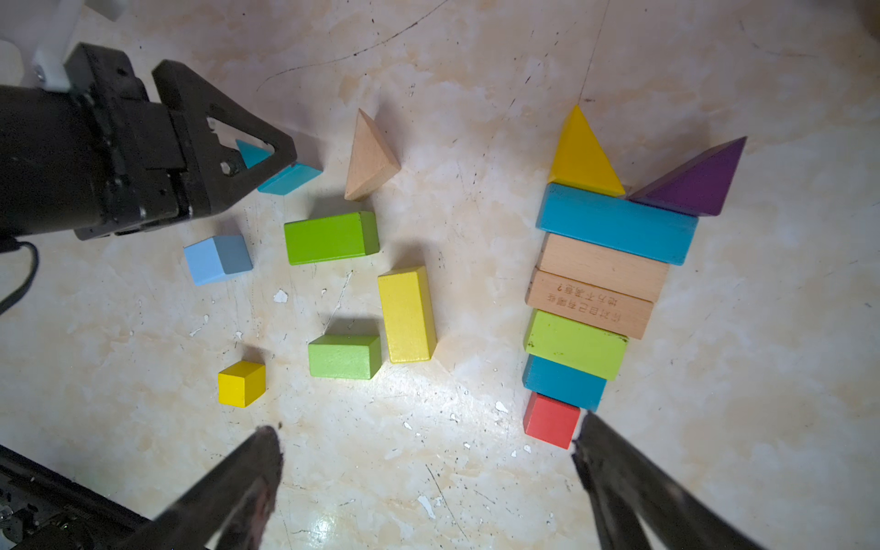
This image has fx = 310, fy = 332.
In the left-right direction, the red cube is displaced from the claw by 3.3 inches to the right.
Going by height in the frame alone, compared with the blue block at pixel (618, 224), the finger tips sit lower.
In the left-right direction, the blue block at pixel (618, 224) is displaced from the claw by 4.7 inches to the right.
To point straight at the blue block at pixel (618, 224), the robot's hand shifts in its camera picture up.
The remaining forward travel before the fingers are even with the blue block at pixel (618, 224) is 4.9 inches.
